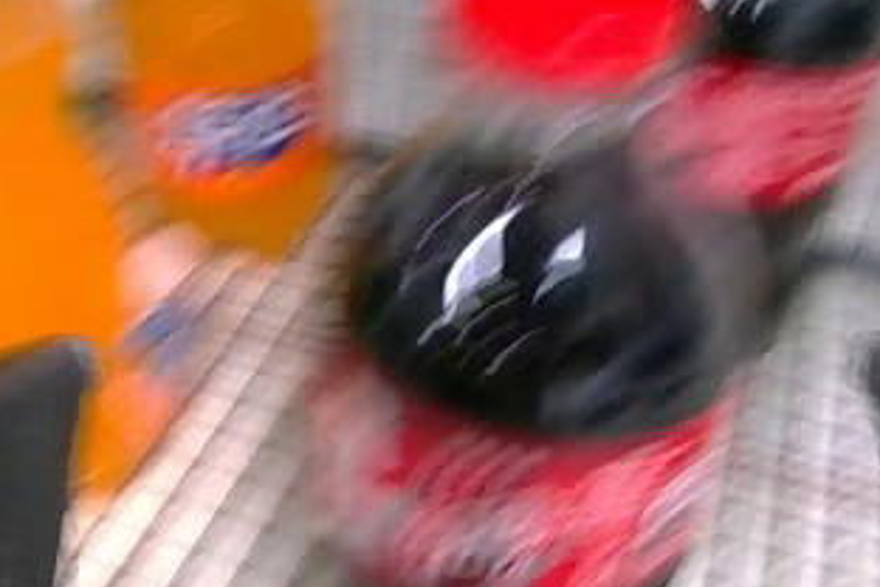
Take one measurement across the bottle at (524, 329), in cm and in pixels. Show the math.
Real size ≈ 5.7 cm
Edges: (345, 287), (727, 378)
Apparent size = √((727 - 345)² + (378 - 287)²) = 393 px
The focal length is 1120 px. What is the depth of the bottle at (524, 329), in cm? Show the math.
Distance from the camera = focal length · real size / apparent size = 1120 · 5.7 / 393 = 16.2 cm
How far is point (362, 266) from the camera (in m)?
0.164
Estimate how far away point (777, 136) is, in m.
0.260
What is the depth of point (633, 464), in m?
0.158
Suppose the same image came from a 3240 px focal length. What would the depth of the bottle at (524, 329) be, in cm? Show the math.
Distance from the camera = focal length · real size / apparent size = 3240 · 5.7 / 393 = 47.0 cm
